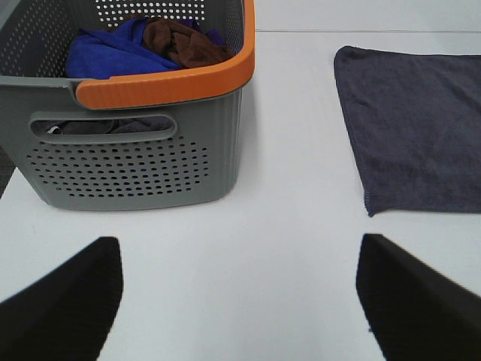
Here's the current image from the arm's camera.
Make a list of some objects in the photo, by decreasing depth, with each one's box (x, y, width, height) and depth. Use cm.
1. blue cloth: [178, 19, 47, 27]; 60.9 cm
2. dark gray cloth: [334, 47, 147, 169]; 53.7 cm
3. brown cloth: [143, 17, 91, 51]; 51.7 cm
4. blue cloth: [66, 18, 114, 61]; 51.5 cm
5. dark gray cloth: [34, 117, 137, 18]; 41.1 cm
6. gray plastic laundry basket: [0, 0, 254, 211]; 37.1 cm

